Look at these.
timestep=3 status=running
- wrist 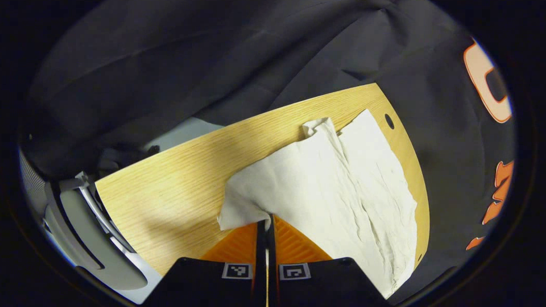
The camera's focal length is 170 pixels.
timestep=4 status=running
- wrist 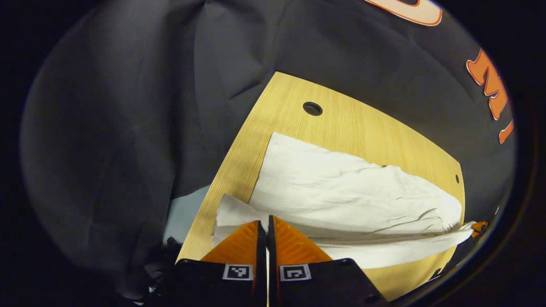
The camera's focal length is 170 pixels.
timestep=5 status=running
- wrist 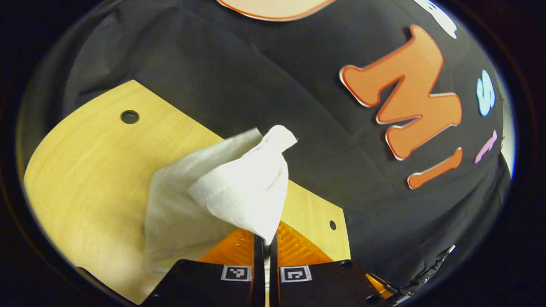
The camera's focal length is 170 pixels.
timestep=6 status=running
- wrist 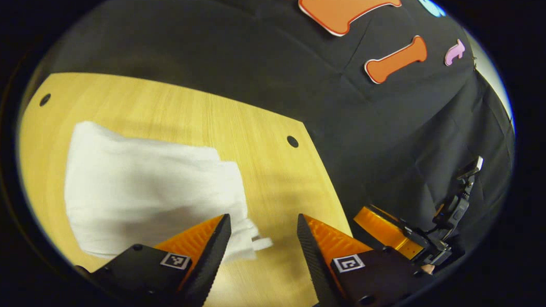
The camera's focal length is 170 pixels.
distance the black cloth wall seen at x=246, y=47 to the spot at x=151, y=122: 11.9 inches.
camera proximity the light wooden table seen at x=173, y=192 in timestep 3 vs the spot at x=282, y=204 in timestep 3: The light wooden table seen at x=173, y=192 in timestep 3.
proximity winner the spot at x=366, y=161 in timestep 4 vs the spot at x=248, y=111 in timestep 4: The spot at x=366, y=161 in timestep 4.
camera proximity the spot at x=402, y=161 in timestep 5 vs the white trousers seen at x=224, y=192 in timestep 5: The white trousers seen at x=224, y=192 in timestep 5.
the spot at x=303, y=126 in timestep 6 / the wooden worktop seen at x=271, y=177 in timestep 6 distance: 13.9 inches.
